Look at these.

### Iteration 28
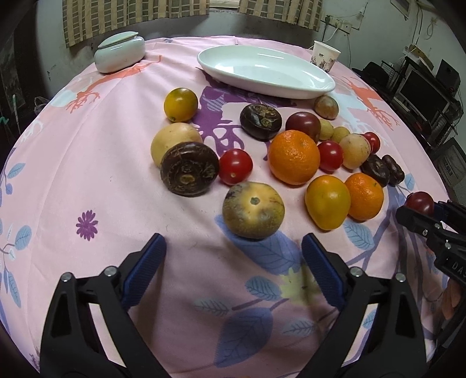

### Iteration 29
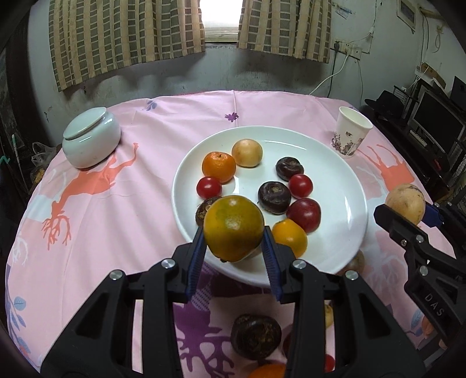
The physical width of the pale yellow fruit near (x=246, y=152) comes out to 0.046 meters.
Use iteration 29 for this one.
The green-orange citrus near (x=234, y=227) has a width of 0.038 meters.
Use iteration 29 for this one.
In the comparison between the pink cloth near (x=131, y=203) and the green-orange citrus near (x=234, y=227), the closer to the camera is the green-orange citrus.
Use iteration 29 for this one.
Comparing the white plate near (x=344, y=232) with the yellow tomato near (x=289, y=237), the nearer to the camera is the yellow tomato.
